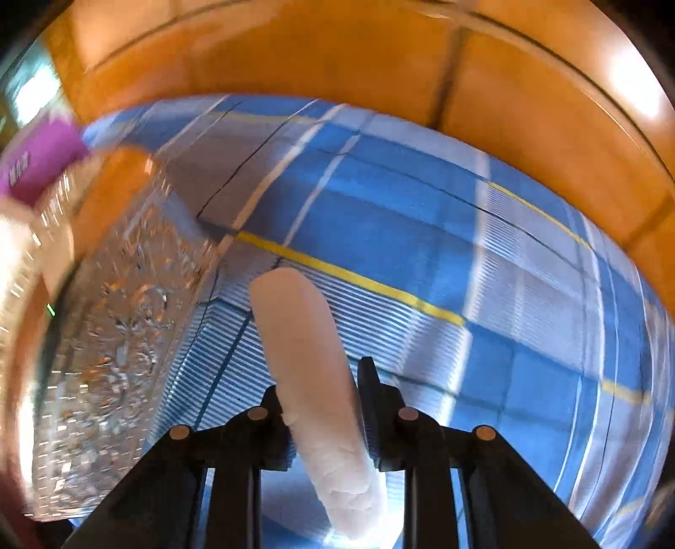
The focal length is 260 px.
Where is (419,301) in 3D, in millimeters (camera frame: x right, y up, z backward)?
(58, -5, -168)

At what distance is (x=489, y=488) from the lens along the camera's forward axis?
46 millimetres

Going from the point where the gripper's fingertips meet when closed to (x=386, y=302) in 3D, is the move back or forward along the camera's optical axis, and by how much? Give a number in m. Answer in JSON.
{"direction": "forward", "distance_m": 0.038}

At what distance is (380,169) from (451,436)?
0.218 m

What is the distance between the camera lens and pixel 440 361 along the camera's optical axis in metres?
0.152

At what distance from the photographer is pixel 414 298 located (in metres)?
0.169

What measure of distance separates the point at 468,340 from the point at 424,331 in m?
0.034

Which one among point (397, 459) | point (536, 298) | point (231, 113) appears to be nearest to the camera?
point (397, 459)

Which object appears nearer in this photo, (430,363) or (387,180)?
(430,363)

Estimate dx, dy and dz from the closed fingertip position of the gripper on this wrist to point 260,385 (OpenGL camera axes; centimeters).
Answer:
(-4.3, -1.7, -1.3)

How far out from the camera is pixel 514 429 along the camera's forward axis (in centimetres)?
13.2

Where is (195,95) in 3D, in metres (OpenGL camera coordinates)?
(-0.245, 0.357, -0.311)

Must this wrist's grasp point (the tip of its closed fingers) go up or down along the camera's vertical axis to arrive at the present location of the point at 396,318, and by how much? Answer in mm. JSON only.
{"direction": "up", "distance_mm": 21}

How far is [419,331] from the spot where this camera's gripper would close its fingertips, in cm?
6.5

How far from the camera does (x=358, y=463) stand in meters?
0.086

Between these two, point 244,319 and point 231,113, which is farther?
point 231,113

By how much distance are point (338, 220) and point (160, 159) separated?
0.246 metres

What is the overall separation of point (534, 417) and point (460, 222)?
17.1cm

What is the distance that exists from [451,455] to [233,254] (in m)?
0.176

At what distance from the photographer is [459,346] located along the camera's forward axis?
157mm

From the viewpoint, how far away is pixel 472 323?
0.534 ft

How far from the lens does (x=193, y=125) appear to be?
26.4cm

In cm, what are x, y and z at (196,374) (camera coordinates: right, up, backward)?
(-8.6, -5.0, -14.2)

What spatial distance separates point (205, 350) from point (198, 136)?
27.0 cm

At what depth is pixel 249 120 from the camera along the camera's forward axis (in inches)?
10.20

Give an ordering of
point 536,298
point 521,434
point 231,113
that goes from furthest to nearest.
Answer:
point 231,113 > point 536,298 > point 521,434

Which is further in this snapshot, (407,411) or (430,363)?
(430,363)
